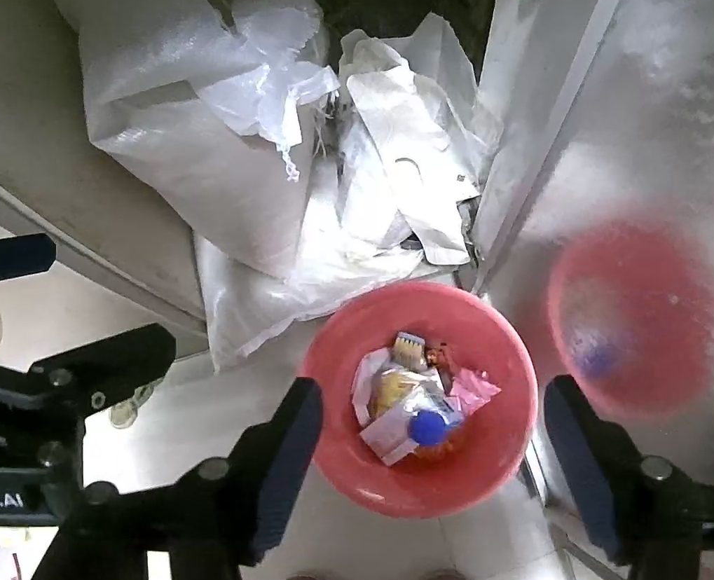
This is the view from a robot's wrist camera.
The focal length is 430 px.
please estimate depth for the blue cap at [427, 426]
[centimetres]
Somewhere near 43.8 centimetres.
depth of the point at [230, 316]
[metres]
0.509 metres from the camera.
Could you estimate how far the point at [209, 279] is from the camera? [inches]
It's 19.9 inches away.
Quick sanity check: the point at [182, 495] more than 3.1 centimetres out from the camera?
yep
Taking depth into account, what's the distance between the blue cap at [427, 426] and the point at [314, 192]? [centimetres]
About 29.5 centimetres.
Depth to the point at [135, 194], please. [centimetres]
The depth is 38.4 centimetres.
